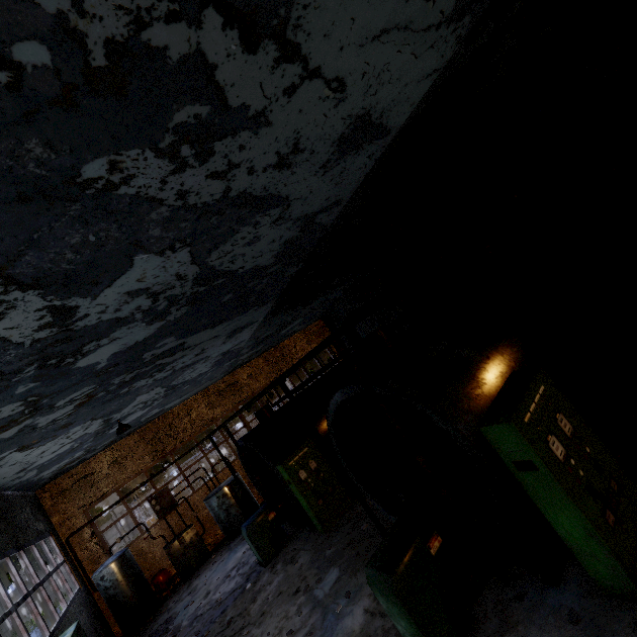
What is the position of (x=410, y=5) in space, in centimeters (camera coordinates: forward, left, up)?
(356, -100, 344)

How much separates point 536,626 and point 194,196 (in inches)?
274

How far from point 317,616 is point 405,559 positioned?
3754mm

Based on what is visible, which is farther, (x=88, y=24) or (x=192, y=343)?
(x=192, y=343)

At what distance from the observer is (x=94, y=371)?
6775mm

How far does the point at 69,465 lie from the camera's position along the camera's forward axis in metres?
13.5

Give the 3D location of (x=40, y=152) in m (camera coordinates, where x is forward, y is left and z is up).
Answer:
(2.51, 2.17, 1.30)

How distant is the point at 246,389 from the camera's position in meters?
19.8

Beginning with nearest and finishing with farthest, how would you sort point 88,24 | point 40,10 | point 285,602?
point 40,10 < point 88,24 < point 285,602

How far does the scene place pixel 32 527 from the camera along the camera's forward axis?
443 inches

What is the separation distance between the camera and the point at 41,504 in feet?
45.1

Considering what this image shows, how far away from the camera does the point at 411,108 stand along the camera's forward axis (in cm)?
553

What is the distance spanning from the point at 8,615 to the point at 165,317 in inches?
295

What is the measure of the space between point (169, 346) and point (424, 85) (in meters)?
7.79

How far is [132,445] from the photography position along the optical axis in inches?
632

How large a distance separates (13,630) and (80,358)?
4802 cm

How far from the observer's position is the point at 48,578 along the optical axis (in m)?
10.1

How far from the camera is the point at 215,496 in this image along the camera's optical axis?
15.2 meters

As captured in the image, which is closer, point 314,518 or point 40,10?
point 40,10

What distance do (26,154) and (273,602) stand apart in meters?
10.5

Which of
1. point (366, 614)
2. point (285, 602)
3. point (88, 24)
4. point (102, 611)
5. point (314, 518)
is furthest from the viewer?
point (102, 611)

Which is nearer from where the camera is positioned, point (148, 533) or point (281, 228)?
point (281, 228)

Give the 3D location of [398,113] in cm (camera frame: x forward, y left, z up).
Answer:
(543, -134, 343)
